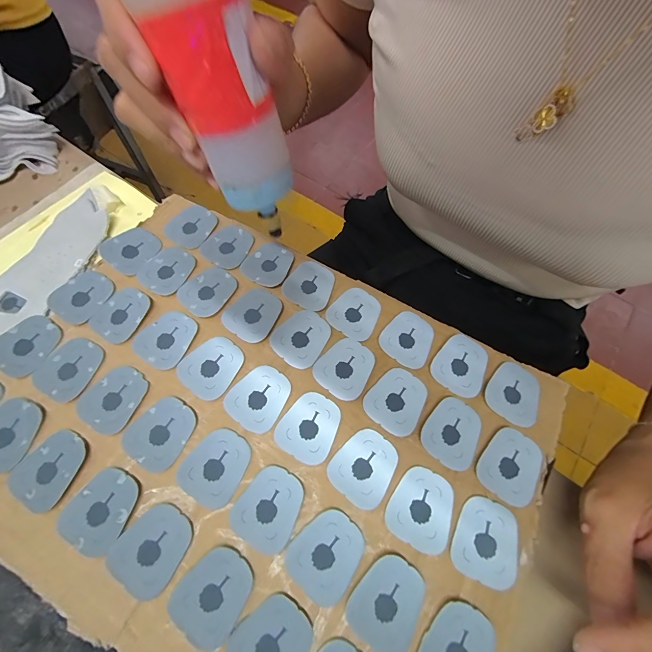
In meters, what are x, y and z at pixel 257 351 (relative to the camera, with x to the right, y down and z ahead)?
(-0.045, 0.017, 0.214)

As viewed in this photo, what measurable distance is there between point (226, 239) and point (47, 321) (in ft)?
0.434

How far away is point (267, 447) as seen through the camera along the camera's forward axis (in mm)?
190

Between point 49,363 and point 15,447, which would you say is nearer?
point 15,447

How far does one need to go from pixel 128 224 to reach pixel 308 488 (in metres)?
0.276

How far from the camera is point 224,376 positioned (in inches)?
8.09

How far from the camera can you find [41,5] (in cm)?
68.5

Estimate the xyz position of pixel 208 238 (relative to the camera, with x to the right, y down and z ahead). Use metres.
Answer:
(-0.092, -0.068, 0.252)

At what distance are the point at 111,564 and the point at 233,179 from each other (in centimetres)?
21.1

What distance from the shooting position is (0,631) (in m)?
0.158

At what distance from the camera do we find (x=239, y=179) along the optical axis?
0.179 m

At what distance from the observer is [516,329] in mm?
327

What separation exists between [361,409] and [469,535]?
0.086 meters

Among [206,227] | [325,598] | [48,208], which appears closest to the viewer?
[325,598]

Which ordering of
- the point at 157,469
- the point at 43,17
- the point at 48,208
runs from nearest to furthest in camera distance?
1. the point at 157,469
2. the point at 48,208
3. the point at 43,17

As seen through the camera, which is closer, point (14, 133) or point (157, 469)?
point (157, 469)

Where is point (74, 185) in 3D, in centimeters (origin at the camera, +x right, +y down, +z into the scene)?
(-24.1, -13.5, 30.9)

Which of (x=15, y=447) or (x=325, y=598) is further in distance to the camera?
(x=15, y=447)

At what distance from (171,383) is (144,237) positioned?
122 millimetres

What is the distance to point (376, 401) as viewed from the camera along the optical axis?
200 mm

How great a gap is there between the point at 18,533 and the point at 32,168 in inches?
12.89

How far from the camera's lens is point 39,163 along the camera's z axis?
0.317 m

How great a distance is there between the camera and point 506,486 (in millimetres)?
183
